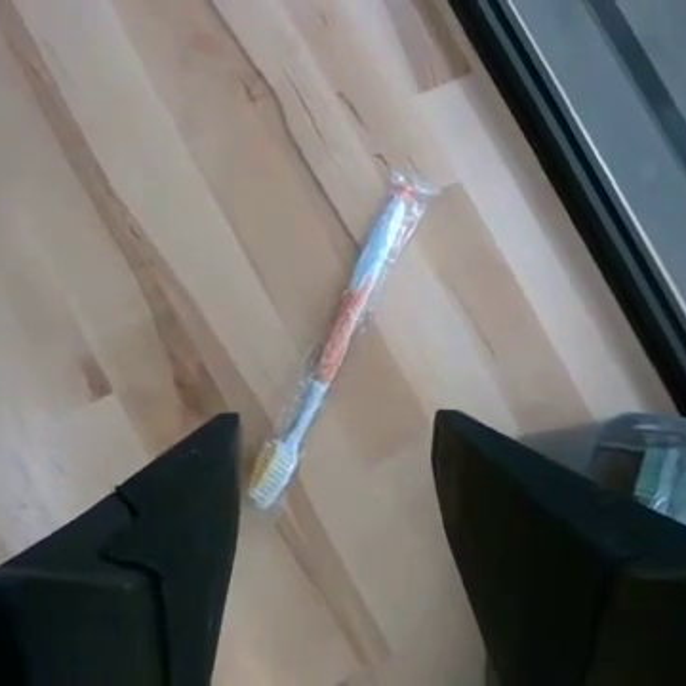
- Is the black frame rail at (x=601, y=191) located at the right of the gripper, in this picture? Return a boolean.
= true
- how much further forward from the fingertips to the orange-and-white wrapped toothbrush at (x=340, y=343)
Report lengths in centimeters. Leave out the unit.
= 19.6
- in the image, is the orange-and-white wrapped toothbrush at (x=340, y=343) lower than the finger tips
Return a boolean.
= false
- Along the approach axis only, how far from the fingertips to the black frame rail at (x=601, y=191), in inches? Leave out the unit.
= 10.4
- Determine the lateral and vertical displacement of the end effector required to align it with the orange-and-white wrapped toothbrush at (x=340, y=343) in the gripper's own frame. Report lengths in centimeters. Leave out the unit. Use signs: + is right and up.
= 1.3, -5.7
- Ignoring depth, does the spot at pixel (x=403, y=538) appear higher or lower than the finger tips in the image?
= lower
